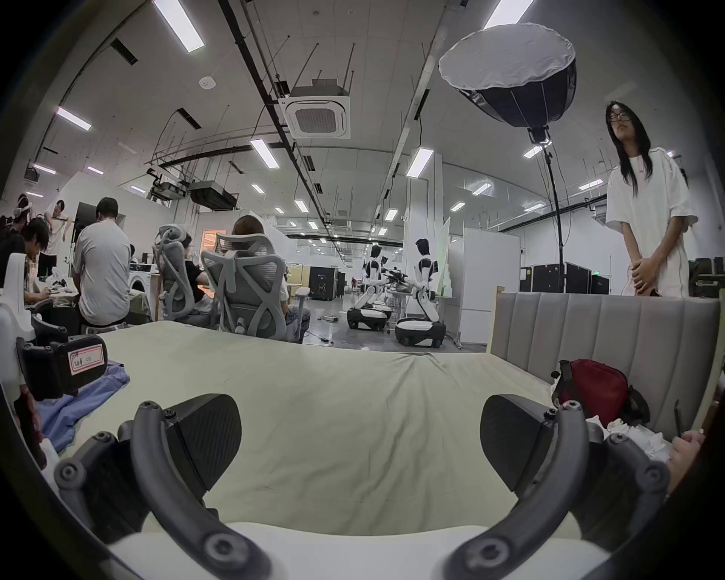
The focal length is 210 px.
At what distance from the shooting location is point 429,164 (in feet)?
18.66

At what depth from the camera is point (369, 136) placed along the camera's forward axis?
196.01 inches

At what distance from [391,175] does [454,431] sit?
653.2cm

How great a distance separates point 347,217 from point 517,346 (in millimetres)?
8125

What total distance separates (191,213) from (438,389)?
838.7 centimetres

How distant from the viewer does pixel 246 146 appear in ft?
12.05

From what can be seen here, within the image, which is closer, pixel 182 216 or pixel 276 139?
pixel 276 139

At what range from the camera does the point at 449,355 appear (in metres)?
1.00

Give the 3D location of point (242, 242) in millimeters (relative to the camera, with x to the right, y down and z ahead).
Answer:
(-593, -234, 942)

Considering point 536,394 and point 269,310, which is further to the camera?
point 269,310

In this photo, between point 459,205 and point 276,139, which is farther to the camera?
point 459,205

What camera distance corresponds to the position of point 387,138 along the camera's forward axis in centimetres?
500.8

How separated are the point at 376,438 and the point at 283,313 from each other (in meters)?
1.01

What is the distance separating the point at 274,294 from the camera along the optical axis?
43.27 inches

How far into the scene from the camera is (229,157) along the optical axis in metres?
5.25

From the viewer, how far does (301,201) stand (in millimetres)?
7065

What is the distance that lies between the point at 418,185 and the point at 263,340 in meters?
6.28

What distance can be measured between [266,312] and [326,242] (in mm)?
7065

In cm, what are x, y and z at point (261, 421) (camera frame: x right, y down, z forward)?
(-22.2, 28.9, 38.4)

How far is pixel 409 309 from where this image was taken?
402.2cm

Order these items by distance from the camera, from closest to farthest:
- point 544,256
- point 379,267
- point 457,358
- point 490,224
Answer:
point 457,358, point 379,267, point 544,256, point 490,224

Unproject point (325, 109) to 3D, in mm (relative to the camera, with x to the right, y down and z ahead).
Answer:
(-530, -2571, 2316)

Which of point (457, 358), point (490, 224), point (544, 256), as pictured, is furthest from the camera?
point (490, 224)
